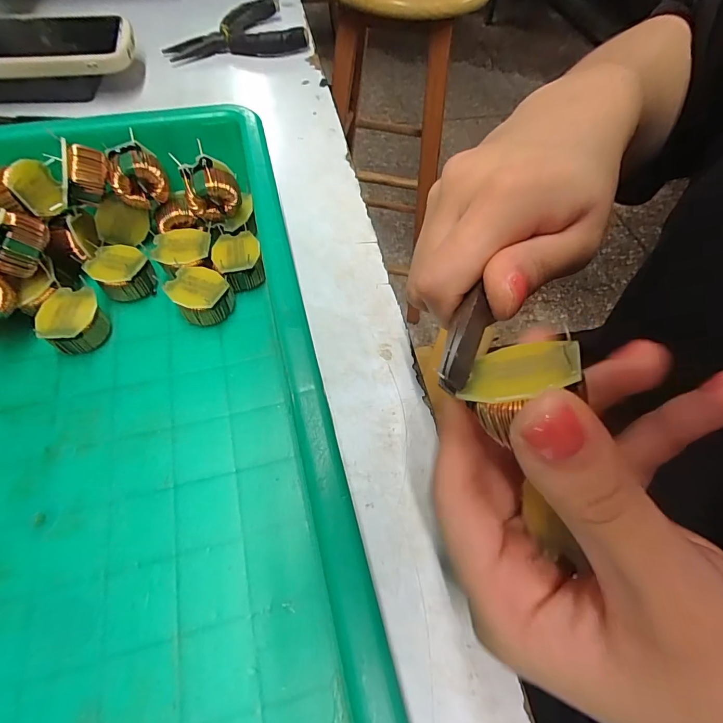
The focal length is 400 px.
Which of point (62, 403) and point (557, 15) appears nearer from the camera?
point (62, 403)

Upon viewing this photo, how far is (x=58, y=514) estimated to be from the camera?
166 mm

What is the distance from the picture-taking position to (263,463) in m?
0.181

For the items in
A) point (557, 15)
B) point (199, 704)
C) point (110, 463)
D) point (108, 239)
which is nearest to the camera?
point (199, 704)

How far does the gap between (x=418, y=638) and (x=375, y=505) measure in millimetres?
50

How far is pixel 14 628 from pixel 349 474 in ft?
0.442

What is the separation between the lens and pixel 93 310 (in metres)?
0.198

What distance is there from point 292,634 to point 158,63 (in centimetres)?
45.5

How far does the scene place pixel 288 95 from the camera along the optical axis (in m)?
0.350

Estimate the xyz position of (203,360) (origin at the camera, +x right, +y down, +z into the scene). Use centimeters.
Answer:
(-8.1, 0.0, 20.7)

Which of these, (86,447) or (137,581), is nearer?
(137,581)

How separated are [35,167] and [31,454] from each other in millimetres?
145

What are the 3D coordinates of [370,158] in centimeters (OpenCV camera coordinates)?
(3.2, -76.4, 151.4)

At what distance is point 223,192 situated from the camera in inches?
8.37

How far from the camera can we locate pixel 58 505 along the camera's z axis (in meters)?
0.168

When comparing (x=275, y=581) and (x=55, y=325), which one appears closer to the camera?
(x=275, y=581)

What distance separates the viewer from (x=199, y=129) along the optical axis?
0.716 feet

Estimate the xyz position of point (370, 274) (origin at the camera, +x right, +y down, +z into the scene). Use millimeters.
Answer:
(5, -52, 243)

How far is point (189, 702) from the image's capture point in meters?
0.138

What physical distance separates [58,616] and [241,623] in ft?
0.221

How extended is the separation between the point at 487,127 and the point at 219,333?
6.154 ft

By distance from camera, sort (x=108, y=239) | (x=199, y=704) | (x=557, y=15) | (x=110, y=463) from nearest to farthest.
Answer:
(x=199, y=704) → (x=110, y=463) → (x=108, y=239) → (x=557, y=15)

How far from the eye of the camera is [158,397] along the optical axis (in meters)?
0.196
